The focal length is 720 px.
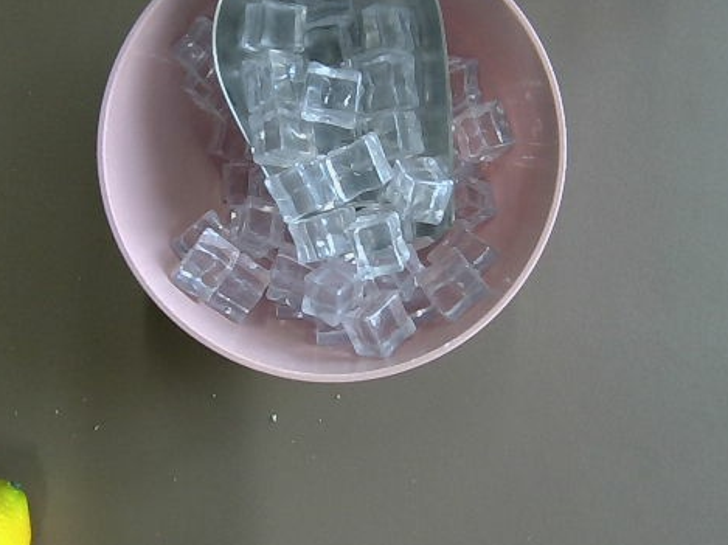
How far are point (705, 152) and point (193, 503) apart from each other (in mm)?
346

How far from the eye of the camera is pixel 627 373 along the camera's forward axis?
1.326 feet

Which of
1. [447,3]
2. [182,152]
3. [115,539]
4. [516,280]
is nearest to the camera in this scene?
[516,280]

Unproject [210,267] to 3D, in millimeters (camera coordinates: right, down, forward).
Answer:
(-72, -2, 332)

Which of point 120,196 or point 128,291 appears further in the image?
point 128,291

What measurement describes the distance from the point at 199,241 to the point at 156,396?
11.0 centimetres

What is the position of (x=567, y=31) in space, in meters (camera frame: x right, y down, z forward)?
(0.114, -0.135, 0.410)

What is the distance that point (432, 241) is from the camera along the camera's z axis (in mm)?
327

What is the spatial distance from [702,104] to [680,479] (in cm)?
20.9

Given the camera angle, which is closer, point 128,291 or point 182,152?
point 182,152

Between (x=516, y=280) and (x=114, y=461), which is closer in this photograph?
(x=516, y=280)

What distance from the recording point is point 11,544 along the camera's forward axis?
34.8cm

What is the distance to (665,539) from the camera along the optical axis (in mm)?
402

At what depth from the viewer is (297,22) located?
0.31 metres

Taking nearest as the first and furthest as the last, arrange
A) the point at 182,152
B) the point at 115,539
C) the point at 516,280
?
the point at 516,280
the point at 182,152
the point at 115,539

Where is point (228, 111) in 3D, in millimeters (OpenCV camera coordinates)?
(-67, -81, 356)

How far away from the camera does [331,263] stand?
320 mm

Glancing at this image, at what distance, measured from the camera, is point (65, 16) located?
1.311 ft

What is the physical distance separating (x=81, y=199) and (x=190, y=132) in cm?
8.2

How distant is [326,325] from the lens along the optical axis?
0.34m

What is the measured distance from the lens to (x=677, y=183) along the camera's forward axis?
1.343ft

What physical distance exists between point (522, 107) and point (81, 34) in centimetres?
24.8

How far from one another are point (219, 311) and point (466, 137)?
14.6 centimetres
